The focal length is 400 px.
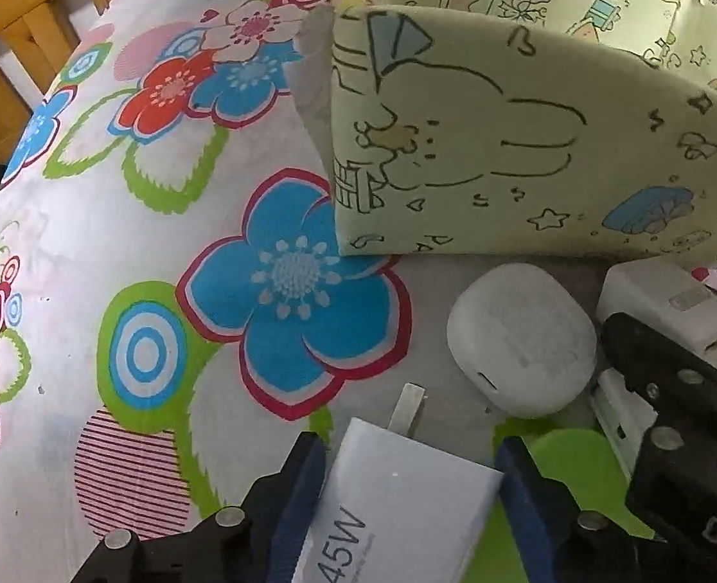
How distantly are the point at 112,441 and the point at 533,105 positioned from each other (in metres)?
0.169

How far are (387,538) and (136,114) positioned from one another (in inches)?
9.05

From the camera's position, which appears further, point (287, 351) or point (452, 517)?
point (287, 351)

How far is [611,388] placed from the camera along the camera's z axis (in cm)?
11.1

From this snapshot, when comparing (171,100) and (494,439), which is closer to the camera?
(494,439)

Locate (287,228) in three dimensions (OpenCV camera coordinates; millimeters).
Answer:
(-27, -24, 149)

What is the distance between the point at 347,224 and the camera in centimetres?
12.2

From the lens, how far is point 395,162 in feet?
0.295

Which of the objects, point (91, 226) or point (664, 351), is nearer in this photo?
point (664, 351)

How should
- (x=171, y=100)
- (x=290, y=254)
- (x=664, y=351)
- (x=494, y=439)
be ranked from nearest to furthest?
(x=664, y=351), (x=494, y=439), (x=290, y=254), (x=171, y=100)

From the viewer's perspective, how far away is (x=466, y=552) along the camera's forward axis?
8.4cm

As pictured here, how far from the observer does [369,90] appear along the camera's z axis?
7.0cm

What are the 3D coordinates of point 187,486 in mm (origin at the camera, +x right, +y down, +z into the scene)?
(-62, 65, 117)

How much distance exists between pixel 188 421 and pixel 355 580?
0.256 feet

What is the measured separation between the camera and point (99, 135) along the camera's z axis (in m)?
0.176

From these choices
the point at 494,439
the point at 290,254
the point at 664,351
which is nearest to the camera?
the point at 664,351

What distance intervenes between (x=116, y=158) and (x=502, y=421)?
21.5cm

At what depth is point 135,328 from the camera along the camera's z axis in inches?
5.39

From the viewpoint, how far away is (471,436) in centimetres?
12.2

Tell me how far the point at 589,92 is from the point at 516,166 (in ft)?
0.093

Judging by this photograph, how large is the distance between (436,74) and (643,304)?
102 mm

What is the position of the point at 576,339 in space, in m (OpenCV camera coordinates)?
(0.073, 0.015, 0.117)

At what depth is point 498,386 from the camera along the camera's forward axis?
114mm
